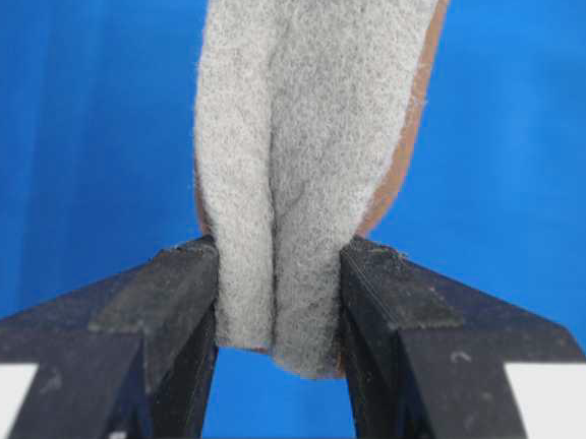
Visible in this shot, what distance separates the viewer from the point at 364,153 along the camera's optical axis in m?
0.130

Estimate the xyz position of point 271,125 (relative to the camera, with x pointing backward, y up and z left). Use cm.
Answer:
(-14.1, 2.1, 0.5)

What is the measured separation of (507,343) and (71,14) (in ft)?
0.814

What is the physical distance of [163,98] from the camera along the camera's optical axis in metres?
0.272

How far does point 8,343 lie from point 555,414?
72 mm

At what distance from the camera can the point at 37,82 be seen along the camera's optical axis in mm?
273

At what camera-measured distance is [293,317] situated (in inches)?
5.88

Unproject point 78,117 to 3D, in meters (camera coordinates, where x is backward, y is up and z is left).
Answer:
(-0.272, 0.043, 0.091)

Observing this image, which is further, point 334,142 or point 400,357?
point 334,142

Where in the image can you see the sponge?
(310,152)

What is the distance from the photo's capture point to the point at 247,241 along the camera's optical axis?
0.142m

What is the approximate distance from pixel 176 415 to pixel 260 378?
0.441 ft

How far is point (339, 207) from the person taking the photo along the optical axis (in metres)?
0.136

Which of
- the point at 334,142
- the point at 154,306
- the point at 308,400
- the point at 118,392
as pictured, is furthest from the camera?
the point at 308,400

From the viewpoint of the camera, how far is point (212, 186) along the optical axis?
0.453 feet

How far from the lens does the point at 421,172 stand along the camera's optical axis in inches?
10.17

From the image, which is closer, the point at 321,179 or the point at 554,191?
the point at 321,179
